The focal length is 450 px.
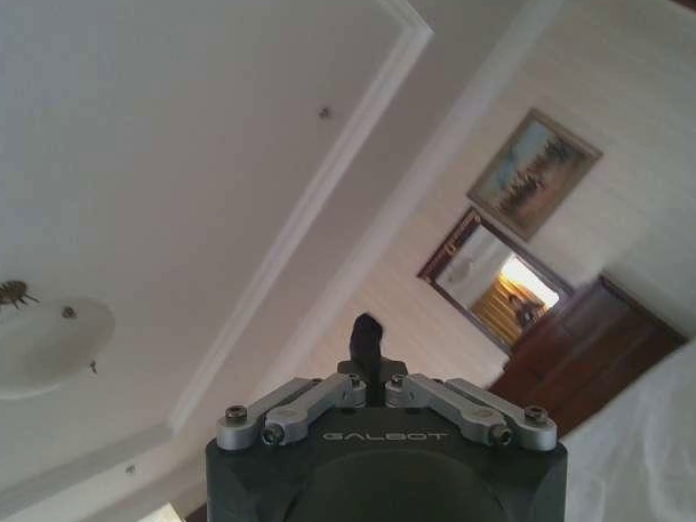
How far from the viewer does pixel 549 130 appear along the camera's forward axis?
3252 millimetres

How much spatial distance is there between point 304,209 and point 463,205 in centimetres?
131.6

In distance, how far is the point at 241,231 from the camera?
9.380 feet

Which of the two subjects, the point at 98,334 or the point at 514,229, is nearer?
the point at 98,334

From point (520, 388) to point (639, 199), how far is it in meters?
1.510

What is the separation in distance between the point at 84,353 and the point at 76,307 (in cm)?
28.6

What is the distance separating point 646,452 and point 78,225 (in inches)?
86.27

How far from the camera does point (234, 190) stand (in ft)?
8.399

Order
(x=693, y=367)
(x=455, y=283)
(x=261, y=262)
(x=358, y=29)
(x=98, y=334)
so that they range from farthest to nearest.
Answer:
1. (x=455, y=283)
2. (x=261, y=262)
3. (x=358, y=29)
4. (x=98, y=334)
5. (x=693, y=367)

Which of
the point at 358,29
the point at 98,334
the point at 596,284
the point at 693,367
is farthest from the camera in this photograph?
the point at 596,284

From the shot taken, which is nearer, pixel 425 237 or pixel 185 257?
pixel 185 257

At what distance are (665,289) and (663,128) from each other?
1.057 meters

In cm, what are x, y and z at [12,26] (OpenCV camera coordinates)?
(-104.0, -72.6, 138.8)

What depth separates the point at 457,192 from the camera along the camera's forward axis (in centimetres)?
362.8

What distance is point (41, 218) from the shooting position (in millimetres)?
1844

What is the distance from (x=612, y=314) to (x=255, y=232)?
90.44 inches

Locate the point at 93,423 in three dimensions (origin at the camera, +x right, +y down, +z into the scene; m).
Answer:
(-1.770, 1.129, 3.076)

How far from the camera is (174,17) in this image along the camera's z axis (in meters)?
1.706

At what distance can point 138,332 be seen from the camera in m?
2.773

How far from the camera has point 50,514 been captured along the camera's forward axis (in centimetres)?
330.4

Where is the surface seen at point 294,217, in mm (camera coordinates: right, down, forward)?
(-378, -306, 3173)

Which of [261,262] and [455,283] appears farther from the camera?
[455,283]

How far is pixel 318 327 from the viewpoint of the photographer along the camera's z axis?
14.281 feet
